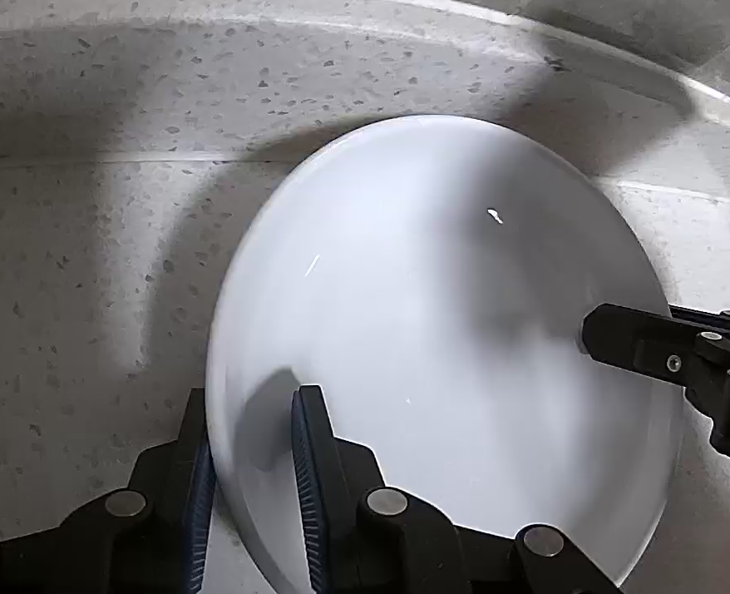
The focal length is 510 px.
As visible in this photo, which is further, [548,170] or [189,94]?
[548,170]

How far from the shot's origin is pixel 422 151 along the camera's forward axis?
0.144 m

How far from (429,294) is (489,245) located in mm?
27

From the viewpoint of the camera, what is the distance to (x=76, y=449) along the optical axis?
0.366 feet

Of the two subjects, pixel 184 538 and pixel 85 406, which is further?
pixel 85 406

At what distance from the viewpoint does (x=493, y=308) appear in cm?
16.0

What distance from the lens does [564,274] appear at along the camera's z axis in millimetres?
164

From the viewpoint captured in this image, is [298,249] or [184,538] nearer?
[184,538]

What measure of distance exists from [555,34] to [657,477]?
0.455 feet

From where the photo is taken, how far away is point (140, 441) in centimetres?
11.9

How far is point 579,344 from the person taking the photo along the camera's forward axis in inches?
6.48

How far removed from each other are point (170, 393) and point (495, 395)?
0.317 feet

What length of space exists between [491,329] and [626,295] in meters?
0.052

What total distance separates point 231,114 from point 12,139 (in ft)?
0.213

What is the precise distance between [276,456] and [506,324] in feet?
0.279

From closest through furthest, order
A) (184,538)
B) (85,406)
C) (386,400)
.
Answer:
(184,538)
(85,406)
(386,400)

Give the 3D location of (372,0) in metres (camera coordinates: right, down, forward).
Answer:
(0.005, -0.073, 0.112)

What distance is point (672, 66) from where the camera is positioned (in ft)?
0.518

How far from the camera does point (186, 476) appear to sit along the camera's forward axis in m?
0.081

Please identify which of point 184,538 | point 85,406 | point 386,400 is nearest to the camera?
point 184,538

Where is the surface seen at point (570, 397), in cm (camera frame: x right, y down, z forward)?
(7.0, 3.3, 16.0)

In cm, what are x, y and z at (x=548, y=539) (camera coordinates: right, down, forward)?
(3.1, 3.8, 7.1)

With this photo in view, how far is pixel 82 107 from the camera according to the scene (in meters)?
0.112
